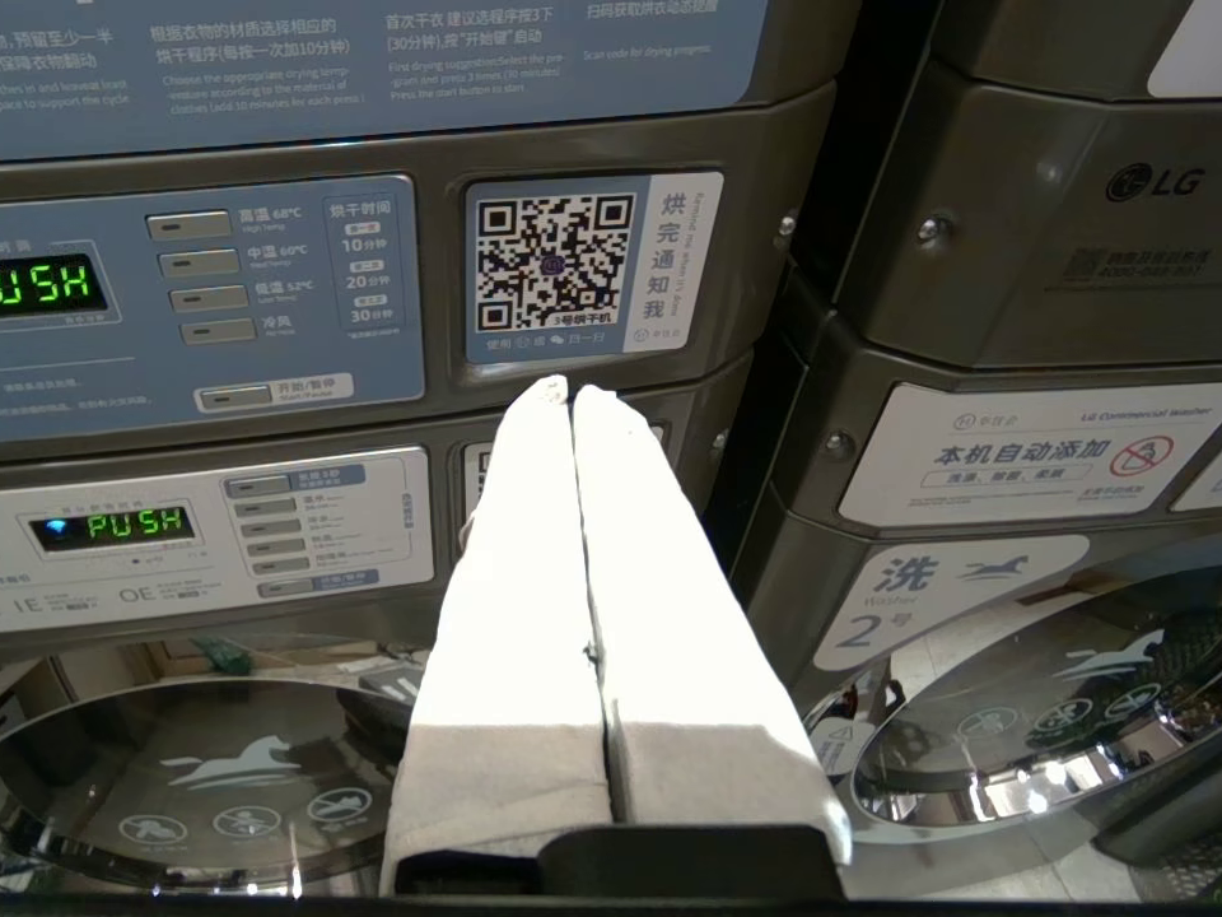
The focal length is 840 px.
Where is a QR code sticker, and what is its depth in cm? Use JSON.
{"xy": [551, 240], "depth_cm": 33.0}
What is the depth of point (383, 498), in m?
0.413
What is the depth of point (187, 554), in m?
0.418
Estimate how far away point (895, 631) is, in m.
0.594
